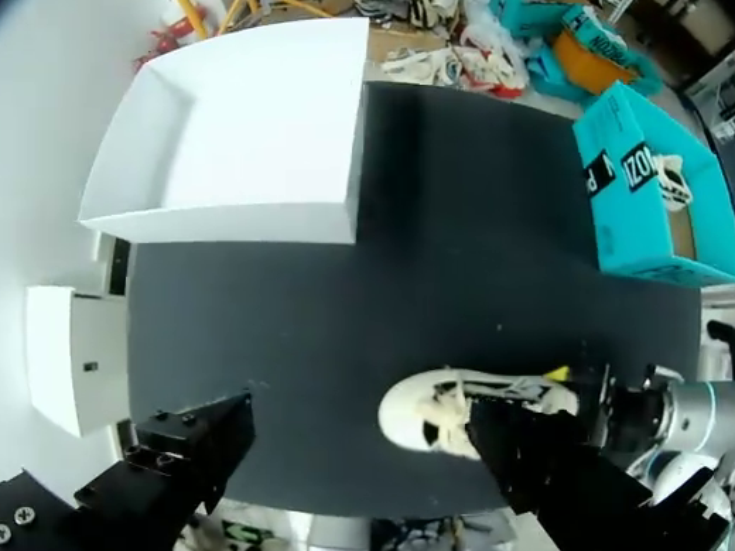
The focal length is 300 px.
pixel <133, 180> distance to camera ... 36 centimeters
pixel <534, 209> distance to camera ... 39 centimeters
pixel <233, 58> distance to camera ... 35 centimeters
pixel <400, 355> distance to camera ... 36 centimeters
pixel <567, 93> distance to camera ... 117 centimeters
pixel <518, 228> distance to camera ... 39 centimeters
